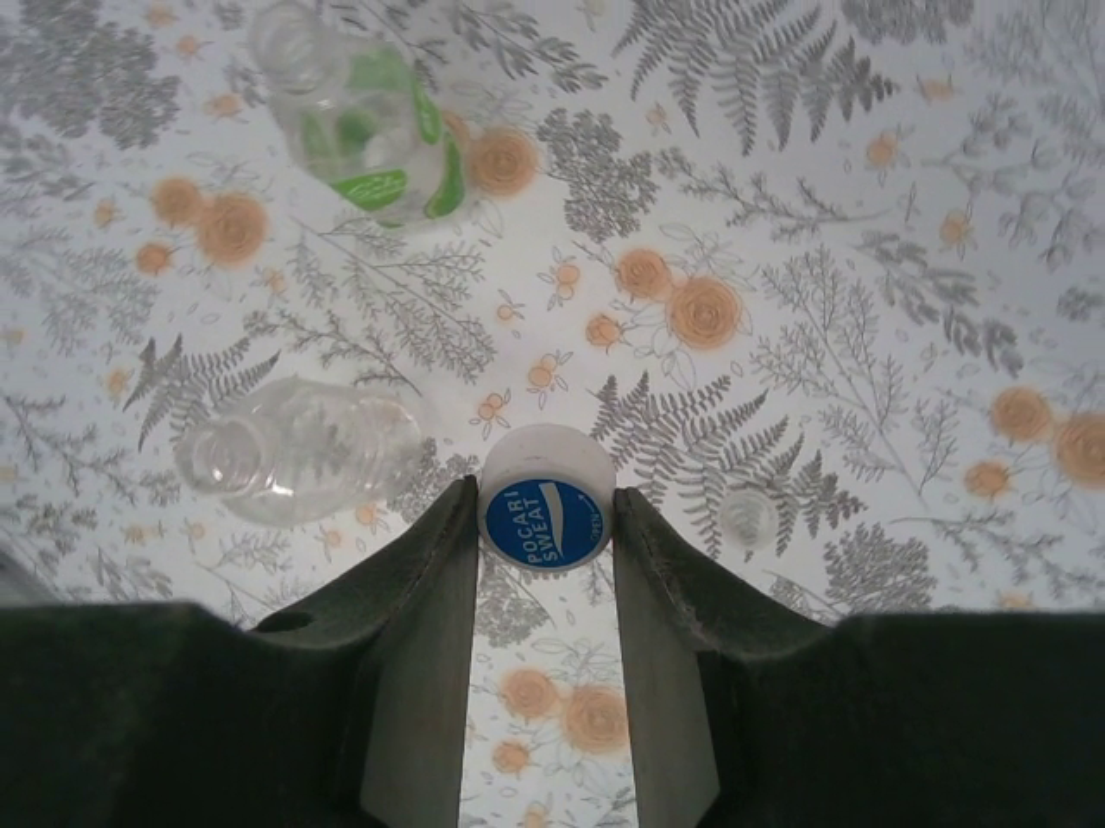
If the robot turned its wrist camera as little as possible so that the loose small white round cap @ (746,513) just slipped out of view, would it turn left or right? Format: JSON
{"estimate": "left"}
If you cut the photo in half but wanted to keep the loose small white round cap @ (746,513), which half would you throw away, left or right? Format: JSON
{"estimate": "left"}
